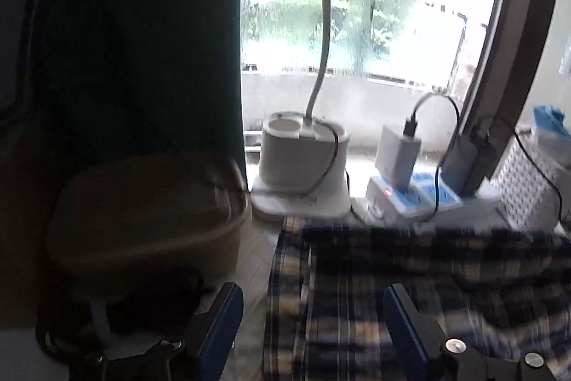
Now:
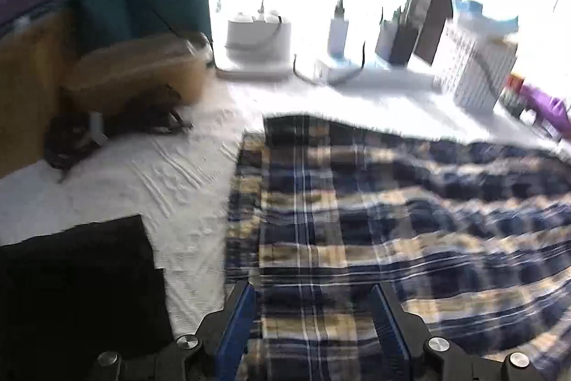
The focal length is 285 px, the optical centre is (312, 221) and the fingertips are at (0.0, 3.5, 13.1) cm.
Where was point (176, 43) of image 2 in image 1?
[200, 193]
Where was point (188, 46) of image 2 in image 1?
[216, 198]
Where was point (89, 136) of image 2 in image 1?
[92, 328]
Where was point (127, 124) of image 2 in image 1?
[140, 318]
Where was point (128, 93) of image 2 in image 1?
[140, 277]
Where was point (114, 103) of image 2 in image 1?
[121, 286]
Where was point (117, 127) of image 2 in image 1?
[126, 321]
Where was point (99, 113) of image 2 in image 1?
[103, 303]
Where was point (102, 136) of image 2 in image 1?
[108, 332]
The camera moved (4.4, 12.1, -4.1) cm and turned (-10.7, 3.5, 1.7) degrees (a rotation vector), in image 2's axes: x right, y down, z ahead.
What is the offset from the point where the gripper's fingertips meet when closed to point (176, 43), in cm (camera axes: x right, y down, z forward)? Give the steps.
In image 1: (200, 193)
Lens distortion: too large to triangulate
Depth ≈ 21.8 cm
Right of the camera ≈ -13.6 cm
Down from the camera ≈ -17.7 cm
Offset = (right, down, depth) - fingertips = (-13.6, -17.7, 21.8) - (0.0, 3.5, 13.1) = (-13.6, -21.2, 8.7) cm
Between the fingers? no
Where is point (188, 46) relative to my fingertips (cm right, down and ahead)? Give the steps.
In image 1: (216, 198)
Lens distortion: too large to triangulate
Depth ≈ 21.7 cm
Right of the camera ≈ -12.0 cm
Down from the camera ≈ -16.9 cm
Offset = (right, down, depth) - fingertips = (-12.0, -16.9, 21.7) - (0.0, 3.5, 13.1) = (-12.0, -20.4, 8.6) cm
Between the fingers? no
